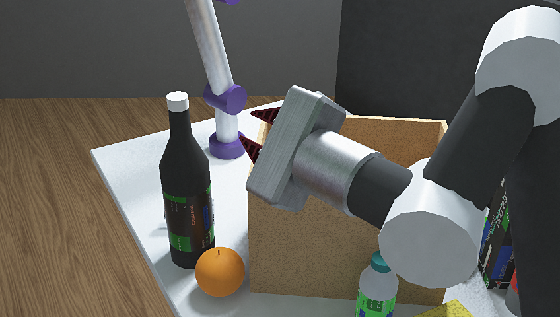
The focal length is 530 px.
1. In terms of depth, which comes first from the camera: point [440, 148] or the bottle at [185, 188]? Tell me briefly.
Point [440, 148] is the nearer one.
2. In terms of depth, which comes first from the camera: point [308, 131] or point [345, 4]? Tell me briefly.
Point [308, 131] is the nearer one.
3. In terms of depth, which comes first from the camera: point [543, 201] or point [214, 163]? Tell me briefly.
Point [543, 201] is the nearer one.
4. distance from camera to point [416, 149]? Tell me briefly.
It's roughly 88.9 centimetres from the lens.
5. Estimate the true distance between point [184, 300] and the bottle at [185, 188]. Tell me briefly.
Straight line: 18.0 centimetres.
